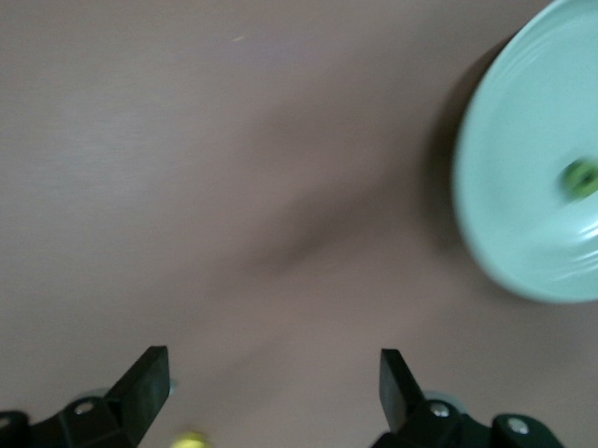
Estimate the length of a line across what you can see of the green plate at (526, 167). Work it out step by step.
True span ~ 16.8 cm
Opposite edges: (525, 26), (525, 296)
Apparent span = 296 - 26 = 270 px
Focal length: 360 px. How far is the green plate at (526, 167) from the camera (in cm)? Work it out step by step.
Depth = focal length * true span / apparent span = 360 * 16.8 / 270 = 22.4 cm
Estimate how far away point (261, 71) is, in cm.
21.4
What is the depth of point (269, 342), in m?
0.265
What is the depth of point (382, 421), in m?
0.295
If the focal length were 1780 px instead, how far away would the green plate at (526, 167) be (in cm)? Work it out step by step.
Depth = focal length * true span / apparent span = 1780 * 16.8 / 270 = 110.8 cm
